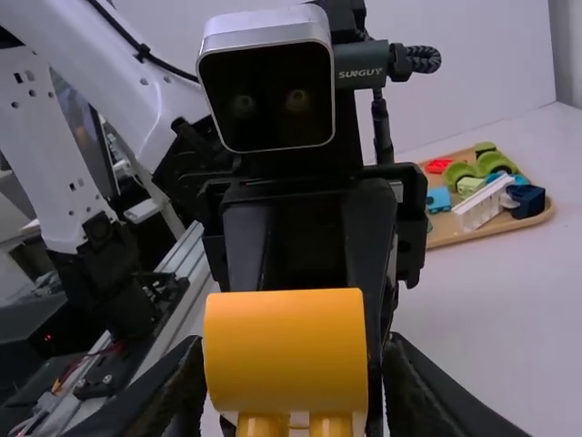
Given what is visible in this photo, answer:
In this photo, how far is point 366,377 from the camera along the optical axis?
77mm

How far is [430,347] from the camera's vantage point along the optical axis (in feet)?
1.09

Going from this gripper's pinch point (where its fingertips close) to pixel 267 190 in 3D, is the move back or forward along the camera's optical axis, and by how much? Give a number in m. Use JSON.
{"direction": "forward", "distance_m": 0.057}

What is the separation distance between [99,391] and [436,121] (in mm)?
747

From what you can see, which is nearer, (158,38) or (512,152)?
(512,152)

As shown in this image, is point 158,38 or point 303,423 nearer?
point 303,423

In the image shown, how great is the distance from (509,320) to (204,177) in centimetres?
29.8

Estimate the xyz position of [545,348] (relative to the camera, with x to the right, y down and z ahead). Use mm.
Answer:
(208, 103, 290)

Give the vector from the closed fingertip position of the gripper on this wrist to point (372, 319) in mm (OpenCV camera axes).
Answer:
(23, -6, 12)

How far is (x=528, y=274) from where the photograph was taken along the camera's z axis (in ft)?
1.19

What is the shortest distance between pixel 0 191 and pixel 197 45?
139.9cm

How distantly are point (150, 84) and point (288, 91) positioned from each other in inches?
6.80

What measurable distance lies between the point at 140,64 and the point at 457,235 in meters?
0.39

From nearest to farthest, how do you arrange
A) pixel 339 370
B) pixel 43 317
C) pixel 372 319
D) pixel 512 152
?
pixel 339 370, pixel 372 319, pixel 512 152, pixel 43 317

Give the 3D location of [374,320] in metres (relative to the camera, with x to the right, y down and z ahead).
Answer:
(0.024, 0.029, 0.106)

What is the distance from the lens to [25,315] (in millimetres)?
1156

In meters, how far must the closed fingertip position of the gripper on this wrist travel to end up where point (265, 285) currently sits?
0.03

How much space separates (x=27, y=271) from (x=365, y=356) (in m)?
2.17

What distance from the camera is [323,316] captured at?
0.08m

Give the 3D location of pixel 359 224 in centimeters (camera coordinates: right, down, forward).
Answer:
(2.5, 0.1, 13.1)

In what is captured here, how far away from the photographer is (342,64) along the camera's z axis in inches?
4.71

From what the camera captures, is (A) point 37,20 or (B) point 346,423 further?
(A) point 37,20

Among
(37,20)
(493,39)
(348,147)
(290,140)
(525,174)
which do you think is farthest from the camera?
(493,39)

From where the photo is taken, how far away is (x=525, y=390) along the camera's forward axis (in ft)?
0.88

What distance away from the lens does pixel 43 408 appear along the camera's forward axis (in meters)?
0.42

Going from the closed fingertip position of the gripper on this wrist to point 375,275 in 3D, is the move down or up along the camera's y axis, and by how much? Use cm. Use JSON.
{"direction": "up", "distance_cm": 1.8}

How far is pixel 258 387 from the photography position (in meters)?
0.08
